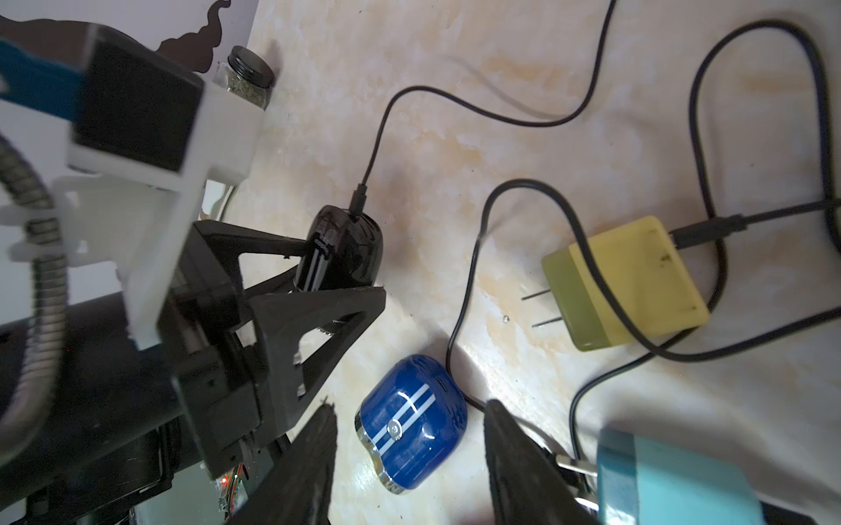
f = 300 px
Is the gripper located right or left of the yellow adapter @ column 627, row 281 in the camera view? -> Left
In the picture, would the blue shaver @ column 410, row 436 be moved right or left to get to the yellow adapter @ column 627, row 281? -> Right
To land on the yellow adapter @ column 627, row 281, should the blue shaver @ column 410, row 436 move up or down on screen? -> Up
The yellow adapter @ column 627, row 281 is fixed. To meet it, should the blue shaver @ column 410, row 436 go farther from the camera or closer to the camera? Reply with one of those two words. -> Closer
